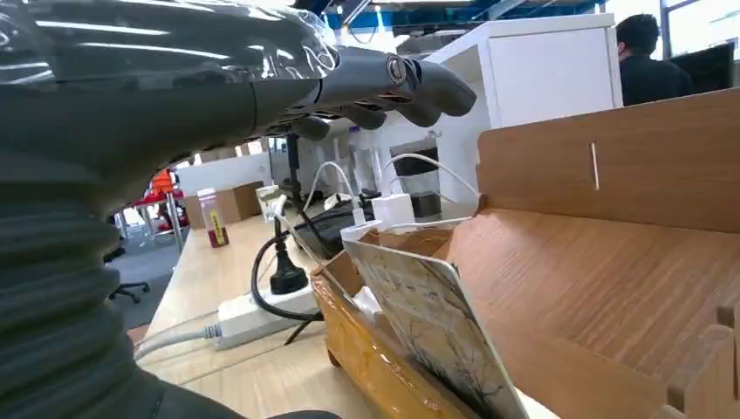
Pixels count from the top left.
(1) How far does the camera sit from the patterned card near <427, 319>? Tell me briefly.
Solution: Maybe 10.4 cm.
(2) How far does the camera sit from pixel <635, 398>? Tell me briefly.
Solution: Maybe 12.6 cm.
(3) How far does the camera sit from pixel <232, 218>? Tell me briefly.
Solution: Maybe 124.2 cm.
